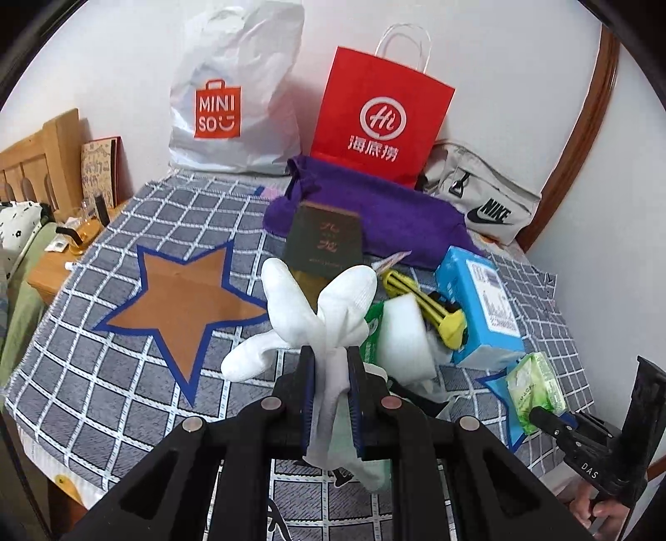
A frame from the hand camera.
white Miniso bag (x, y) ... [233, 104]
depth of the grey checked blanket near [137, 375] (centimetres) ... 16.9
